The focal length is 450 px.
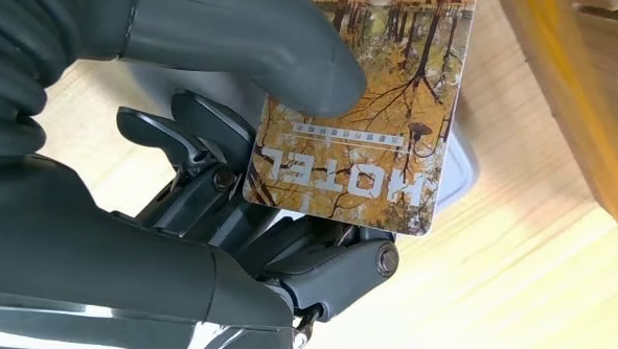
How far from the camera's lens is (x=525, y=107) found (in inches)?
7.64

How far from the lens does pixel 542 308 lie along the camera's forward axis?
9.35 inches

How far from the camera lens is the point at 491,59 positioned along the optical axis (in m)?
0.19

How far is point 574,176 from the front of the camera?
208 mm

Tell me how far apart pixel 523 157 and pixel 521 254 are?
54mm

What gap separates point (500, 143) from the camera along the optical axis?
20.0 centimetres

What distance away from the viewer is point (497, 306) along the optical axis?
23.5 cm

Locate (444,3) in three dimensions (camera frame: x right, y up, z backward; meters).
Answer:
(0.040, 0.050, -0.126)

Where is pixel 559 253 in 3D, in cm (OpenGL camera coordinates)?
(13.2, -4.2, -22.4)

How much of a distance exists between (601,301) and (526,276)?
5.2 centimetres

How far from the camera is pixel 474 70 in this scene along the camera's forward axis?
187mm

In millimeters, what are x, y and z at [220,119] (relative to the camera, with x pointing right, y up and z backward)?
(-29, 18, -154)

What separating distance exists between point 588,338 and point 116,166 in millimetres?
266

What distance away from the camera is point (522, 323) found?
24.1 centimetres

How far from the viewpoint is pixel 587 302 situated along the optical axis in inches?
9.34

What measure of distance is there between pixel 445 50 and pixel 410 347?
17.6cm

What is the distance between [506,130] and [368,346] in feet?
0.44

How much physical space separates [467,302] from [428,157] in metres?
0.14
